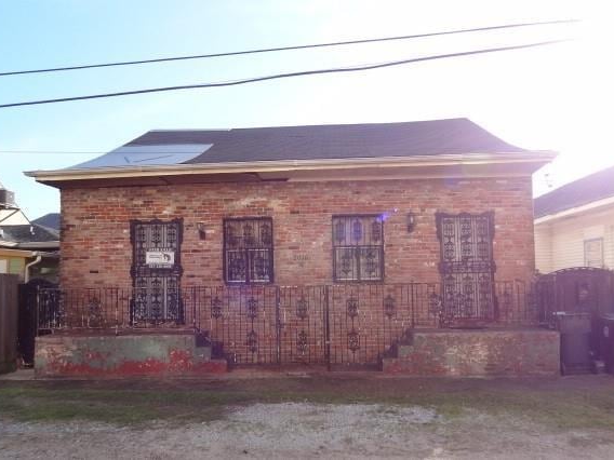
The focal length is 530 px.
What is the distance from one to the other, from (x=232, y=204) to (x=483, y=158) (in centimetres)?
431

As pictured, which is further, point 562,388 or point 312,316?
point 312,316

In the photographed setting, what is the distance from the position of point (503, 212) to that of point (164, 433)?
6580 millimetres

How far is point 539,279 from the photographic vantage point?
908 cm

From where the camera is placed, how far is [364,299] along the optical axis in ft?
29.7

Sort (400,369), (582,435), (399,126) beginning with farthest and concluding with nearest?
1. (399,126)
2. (400,369)
3. (582,435)

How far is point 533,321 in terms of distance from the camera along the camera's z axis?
29.3 ft

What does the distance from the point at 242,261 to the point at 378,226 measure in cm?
247

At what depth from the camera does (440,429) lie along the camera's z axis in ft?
18.1

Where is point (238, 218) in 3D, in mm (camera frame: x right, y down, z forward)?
(-1213, -201, 9268)

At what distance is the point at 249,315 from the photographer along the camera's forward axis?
29.8 ft

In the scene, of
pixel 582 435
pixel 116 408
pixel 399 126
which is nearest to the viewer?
pixel 582 435

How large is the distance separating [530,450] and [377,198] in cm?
511

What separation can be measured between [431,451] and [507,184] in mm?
5631

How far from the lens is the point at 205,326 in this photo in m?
9.14

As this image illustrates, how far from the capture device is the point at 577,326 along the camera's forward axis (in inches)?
322

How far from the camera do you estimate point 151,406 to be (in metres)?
6.49

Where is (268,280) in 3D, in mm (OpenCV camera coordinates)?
(-674, 880, 9208)

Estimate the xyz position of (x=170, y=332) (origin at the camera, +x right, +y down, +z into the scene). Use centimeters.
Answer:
(-225, 168, 862)

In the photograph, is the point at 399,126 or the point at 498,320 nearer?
the point at 498,320

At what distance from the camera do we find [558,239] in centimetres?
1603

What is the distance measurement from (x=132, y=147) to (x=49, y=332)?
422 cm
